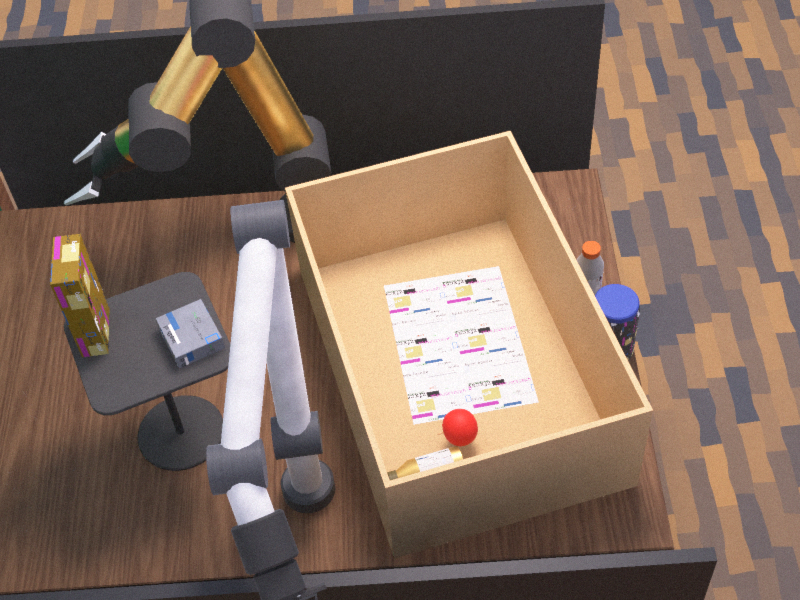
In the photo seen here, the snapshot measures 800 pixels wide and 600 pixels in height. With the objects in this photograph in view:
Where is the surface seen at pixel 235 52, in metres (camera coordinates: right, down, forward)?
(-0.255, -0.384, 1.920)

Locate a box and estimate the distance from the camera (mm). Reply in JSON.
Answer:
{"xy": [80, 295], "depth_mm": 1715}

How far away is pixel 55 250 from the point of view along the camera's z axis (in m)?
1.725

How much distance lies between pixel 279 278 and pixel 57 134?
93.7 cm

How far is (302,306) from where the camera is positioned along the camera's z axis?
220.1 centimetres

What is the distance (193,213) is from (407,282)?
44.7 cm

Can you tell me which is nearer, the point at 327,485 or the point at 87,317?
the point at 87,317

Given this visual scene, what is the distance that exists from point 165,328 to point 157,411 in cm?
29.9

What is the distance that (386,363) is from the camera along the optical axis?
6.931 ft

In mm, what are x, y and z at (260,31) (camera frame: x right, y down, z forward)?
(-250, -482, 2225)

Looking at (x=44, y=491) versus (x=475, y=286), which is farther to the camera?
(x=475, y=286)

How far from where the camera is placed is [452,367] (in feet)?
6.891

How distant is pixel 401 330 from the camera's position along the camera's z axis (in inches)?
84.78

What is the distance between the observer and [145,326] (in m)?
1.856

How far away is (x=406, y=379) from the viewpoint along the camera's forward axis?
82.29 inches

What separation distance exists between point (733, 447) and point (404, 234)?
1118mm

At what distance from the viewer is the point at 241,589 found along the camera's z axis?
1.658m

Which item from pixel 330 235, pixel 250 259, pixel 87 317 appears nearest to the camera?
pixel 250 259
